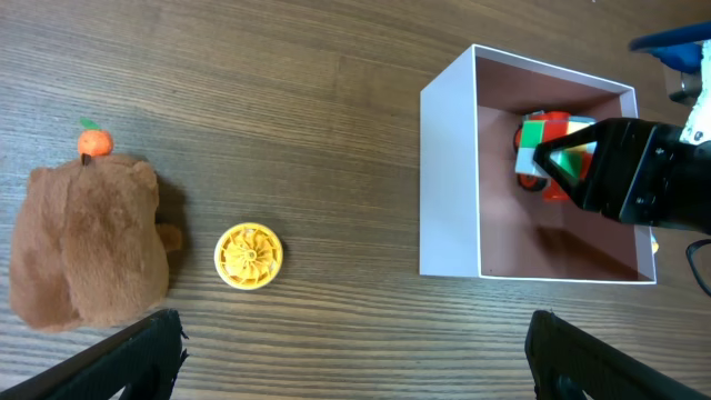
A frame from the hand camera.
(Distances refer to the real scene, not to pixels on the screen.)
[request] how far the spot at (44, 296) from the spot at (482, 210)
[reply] 35.7 cm.
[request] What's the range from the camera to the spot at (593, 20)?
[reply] 49.4 cm.
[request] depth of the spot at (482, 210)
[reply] 37.9 cm.
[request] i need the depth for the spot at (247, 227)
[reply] 28.0 cm.
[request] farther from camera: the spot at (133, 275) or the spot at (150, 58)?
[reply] The spot at (150, 58).
